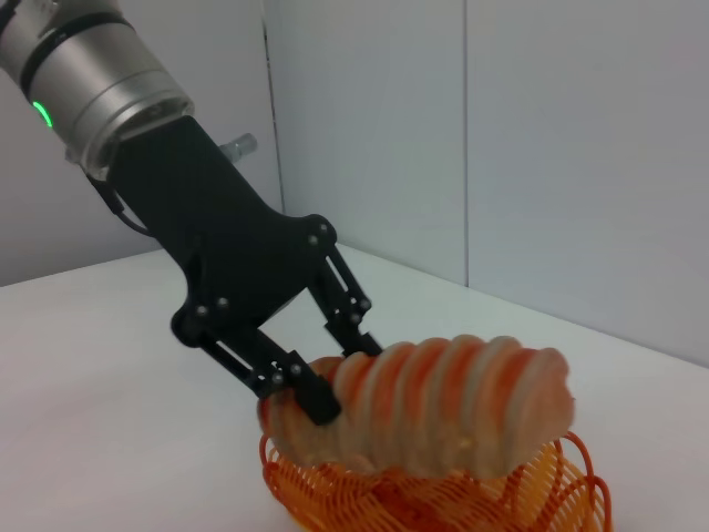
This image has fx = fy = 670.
Input: What depth does the camera see pixel 635,458 at?
a) 16 inches
b) 25 inches
Output: a)
Input: how far away is the basket located at 334,492 from the camera in this shot
a) 64 inches
b) 14 inches
c) 30 inches
Output: b)
Input: Distance of the grey wall located at 532,145 from the lens?
a) 45 inches
b) 24 inches
Output: b)
Input: Measure the basket located at 334,492 to the grey wall located at 532,145, straight line.
a) 15 inches
b) 10 inches
Output: a)
Input: Pixel 327,239 vs pixel 151,483: is the first one farther from the camera?
a) No
b) Yes
Output: a)
